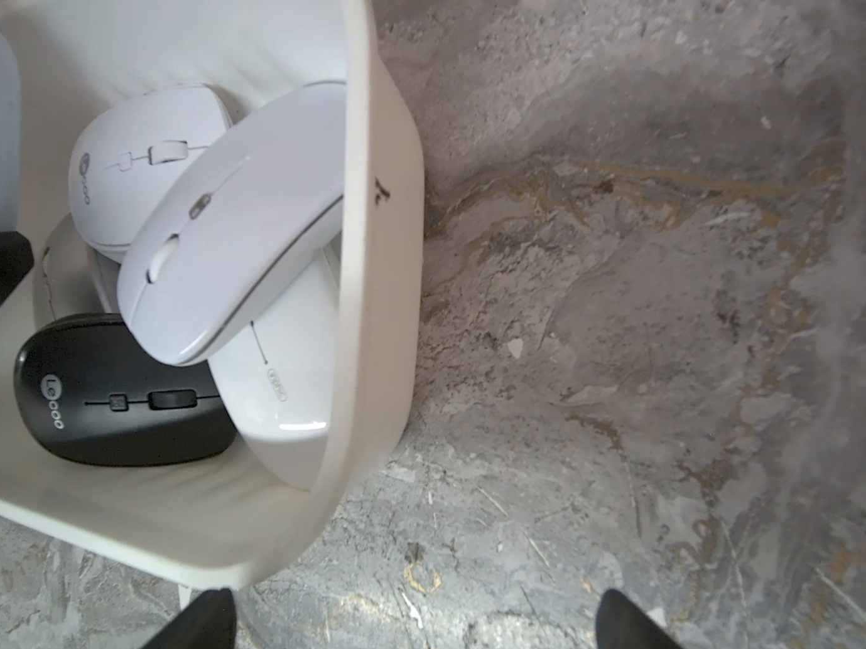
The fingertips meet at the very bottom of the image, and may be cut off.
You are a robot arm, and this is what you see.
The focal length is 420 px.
Query: Relative to my fingertips, how far to the side is the black mouse at 110,406?
Result: 12.1cm to the left
Query: Give the sideways, vertical and forward/back distances from the fingertips to the white mouse at 139,145.
Result: 11.2cm to the left; 8.8cm up; 12.6cm forward
Query: What's the range from the camera to the black mouse at 110,406?
Result: 16.6cm
